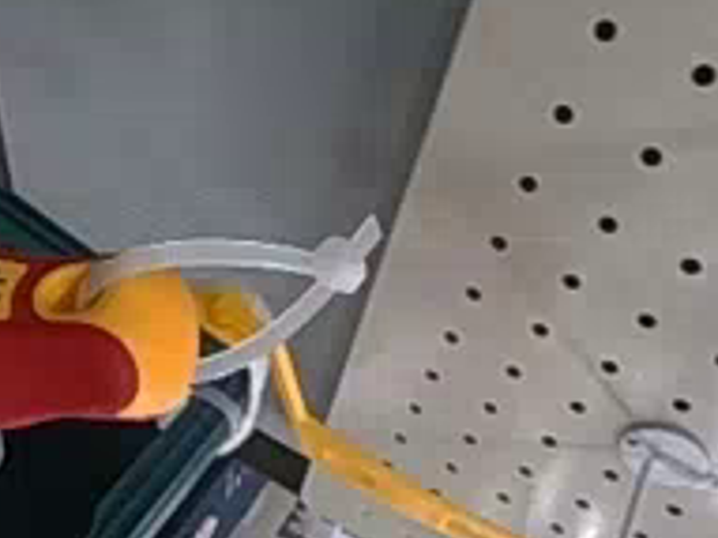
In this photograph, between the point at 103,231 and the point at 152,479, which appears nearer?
the point at 152,479

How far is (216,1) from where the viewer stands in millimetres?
343

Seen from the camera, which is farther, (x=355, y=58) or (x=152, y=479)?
(x=355, y=58)

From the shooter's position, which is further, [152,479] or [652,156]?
[652,156]

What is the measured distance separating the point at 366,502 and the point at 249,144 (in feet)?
0.702

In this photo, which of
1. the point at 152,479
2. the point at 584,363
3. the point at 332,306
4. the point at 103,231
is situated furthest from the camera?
the point at 103,231

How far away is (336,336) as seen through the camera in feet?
1.464

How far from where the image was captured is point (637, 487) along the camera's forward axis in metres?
0.314

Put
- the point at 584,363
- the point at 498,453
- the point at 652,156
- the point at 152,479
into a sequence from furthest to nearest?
the point at 498,453
the point at 584,363
the point at 652,156
the point at 152,479

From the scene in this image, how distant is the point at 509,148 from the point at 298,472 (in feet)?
0.988

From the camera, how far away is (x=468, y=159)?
28.6cm

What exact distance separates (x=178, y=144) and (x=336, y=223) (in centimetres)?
9.2

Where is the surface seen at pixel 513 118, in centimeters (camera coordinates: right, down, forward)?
(4.8, -4.7, 26.8)

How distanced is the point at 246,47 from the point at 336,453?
0.572 ft

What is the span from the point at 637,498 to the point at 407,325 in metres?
0.113

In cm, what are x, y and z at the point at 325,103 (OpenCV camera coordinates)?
(-1.5, -6.8, 34.9)

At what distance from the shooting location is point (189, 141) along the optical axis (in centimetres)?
40.4

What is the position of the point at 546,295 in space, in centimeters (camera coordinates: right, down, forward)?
(6.8, 1.0, 30.5)

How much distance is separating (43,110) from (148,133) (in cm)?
7.8

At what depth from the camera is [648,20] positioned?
0.759 ft

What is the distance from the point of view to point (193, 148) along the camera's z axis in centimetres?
40.6

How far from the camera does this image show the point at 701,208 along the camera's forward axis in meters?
0.257

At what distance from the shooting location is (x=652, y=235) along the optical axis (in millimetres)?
269
